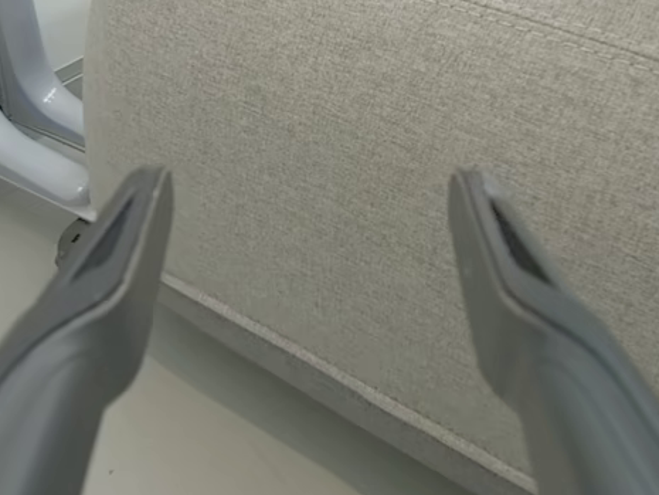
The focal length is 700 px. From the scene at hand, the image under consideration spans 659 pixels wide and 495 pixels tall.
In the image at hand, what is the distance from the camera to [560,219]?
27.0 centimetres

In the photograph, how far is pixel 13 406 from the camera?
68mm

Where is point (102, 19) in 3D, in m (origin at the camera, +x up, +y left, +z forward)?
(0.124, 0.124, 0.362)

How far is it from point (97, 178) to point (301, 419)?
218 mm

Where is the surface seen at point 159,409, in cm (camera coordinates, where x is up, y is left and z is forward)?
(-11.1, 11.7, 49.3)

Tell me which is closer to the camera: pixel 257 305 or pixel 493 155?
pixel 493 155

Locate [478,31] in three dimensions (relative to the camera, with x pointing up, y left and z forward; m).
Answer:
(0.085, -0.059, 0.271)

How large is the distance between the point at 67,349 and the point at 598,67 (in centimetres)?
23.6

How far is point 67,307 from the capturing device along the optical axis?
79 mm

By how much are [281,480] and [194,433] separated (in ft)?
0.217

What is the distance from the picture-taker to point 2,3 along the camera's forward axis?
1.822ft

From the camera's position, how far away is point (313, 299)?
363mm

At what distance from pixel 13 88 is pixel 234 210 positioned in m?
0.359

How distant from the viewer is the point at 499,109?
269mm

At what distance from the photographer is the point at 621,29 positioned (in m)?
0.258

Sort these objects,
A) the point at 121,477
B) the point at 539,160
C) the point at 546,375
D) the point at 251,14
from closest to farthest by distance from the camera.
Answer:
the point at 546,375 < the point at 539,160 < the point at 251,14 < the point at 121,477

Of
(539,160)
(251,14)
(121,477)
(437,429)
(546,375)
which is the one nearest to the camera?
(546,375)

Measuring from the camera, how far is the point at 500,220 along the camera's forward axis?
0.099 m

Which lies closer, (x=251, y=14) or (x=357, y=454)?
(x=251, y=14)

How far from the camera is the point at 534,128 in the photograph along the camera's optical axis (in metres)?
0.265

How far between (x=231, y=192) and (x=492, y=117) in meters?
0.141

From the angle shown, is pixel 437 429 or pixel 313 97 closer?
pixel 313 97

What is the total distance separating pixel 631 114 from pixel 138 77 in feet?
0.771
